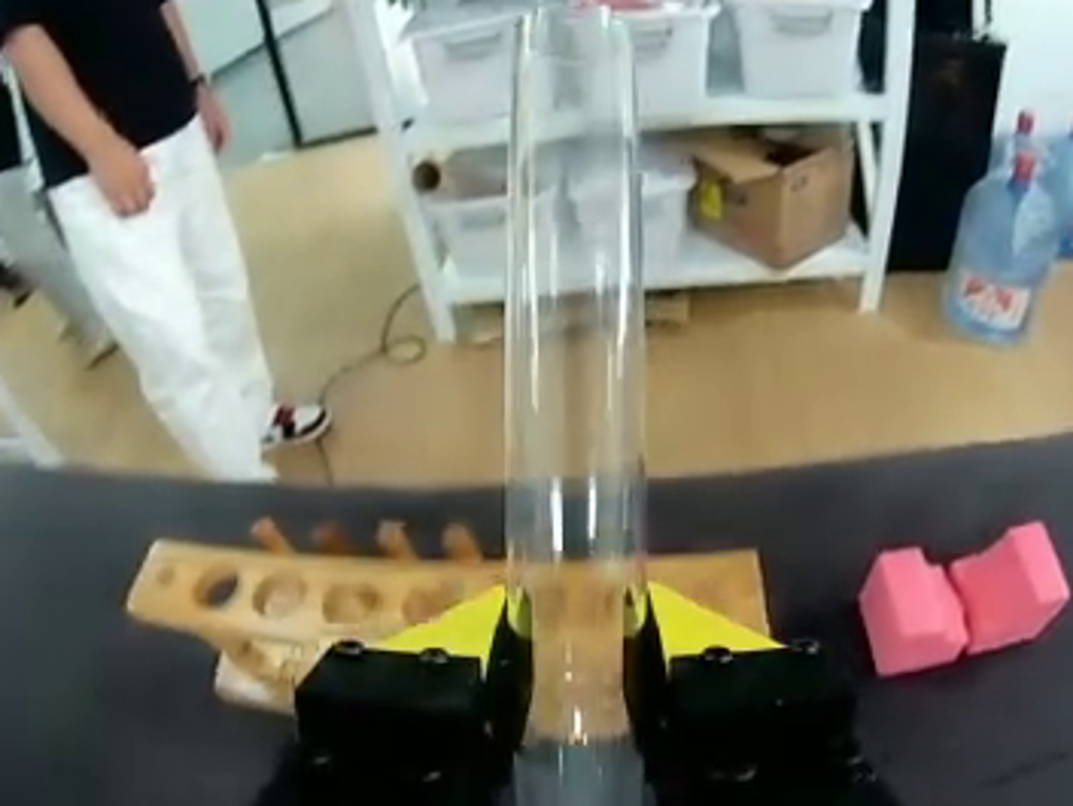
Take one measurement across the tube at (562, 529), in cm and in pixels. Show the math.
Actual size ≈ 2.2 cm
Edges: (509, 529), (642, 529)
Size in the image = 642 − 509 = 133 px
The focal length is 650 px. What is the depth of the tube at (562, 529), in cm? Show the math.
Depth = focal length × actual size ÷ size in the image = 650 × 2.2 ÷ 133 = 10.8 cm
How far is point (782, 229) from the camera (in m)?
1.427
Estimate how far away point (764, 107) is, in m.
1.250
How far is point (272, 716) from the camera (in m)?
0.238
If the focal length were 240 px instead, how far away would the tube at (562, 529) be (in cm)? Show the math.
Depth = focal length × actual size ÷ size in the image = 240 × 2.2 ÷ 133 = 4.0 cm
